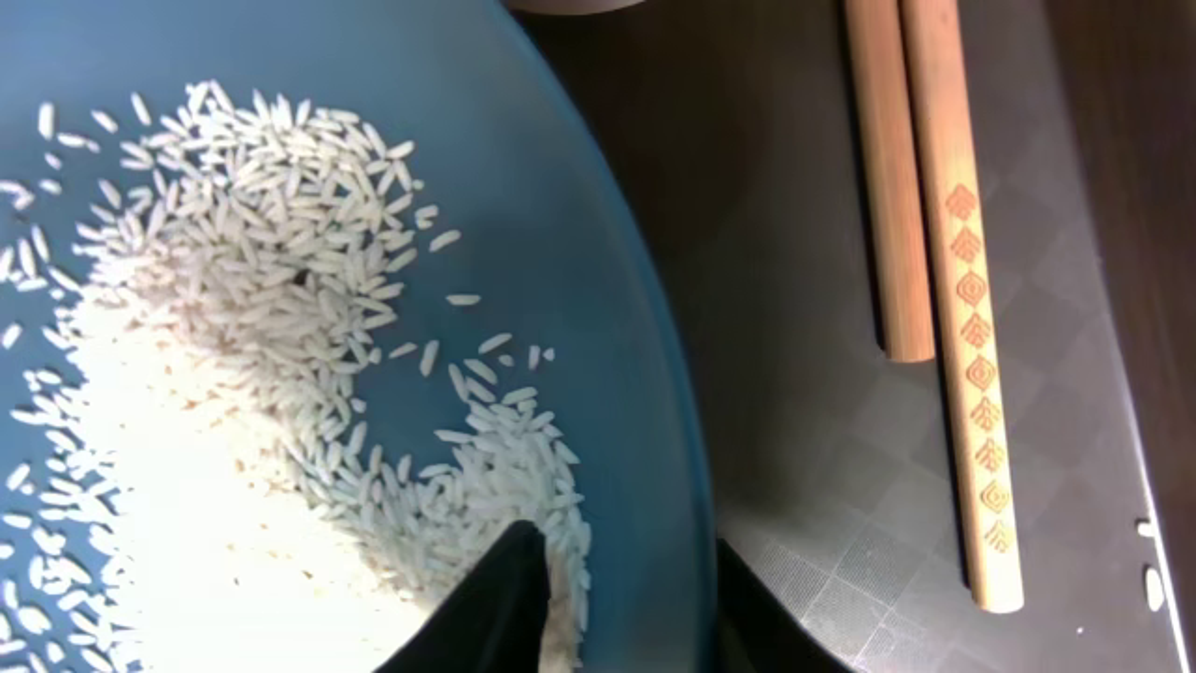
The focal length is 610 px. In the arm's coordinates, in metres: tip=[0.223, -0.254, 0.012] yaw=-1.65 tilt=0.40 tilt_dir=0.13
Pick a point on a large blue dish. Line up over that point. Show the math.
Large blue dish: at (430, 64)
Spot straight below the gripper: (596, 551)
Error right in the picture ≈ -0.026 m
Error up in the picture ≈ 0.075 m
Picture right, in the arm's axes = (cos(yaw), sin(yaw)) = (cos(-1.65), sin(-1.65)) = (-0.079, -0.997)
Picture up, in the arm's axes = (-sin(yaw), cos(yaw)) = (0.997, -0.079)
Move = error right × picture right + error up × picture up = -0.026 × (-0.079, -0.997) + 0.075 × (0.997, -0.079) = (0.077, 0.020) m
Goal = tip + move = (0.223, -0.254) + (0.077, 0.020) = (0.300, -0.234) m
Distance to move = √(0.077² + 0.020²) = 0.080 m
Lined up before the move (within 0.02 m)? 0.080 ≥ 0.02, so no
